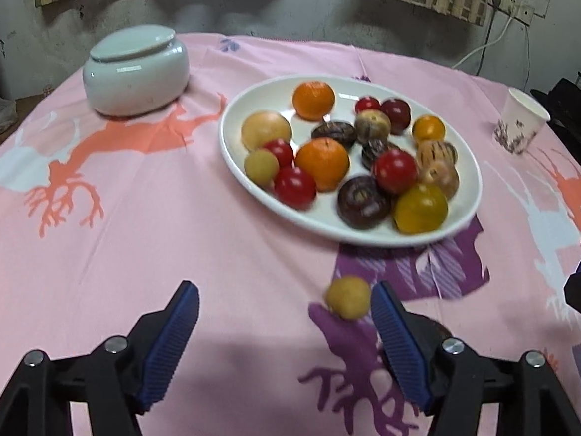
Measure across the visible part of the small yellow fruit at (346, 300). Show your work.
Real size ≈ 2.7 cm
Edge pixels: (346, 320), (348, 275)
Size in pixels = √((348 - 346)² + (320 - 275)²) = 45 px
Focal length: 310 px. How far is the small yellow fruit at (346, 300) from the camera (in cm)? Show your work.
Distance from the camera = focal length × real size / size in pixels = 310 × 2.7 / 45 = 18.6 cm
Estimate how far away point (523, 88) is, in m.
0.94
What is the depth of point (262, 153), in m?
0.22
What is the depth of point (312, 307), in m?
0.18
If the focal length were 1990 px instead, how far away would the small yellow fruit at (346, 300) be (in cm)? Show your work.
Distance from the camera = focal length × real size / size in pixels = 1990 × 2.7 / 45 = 119.4 cm
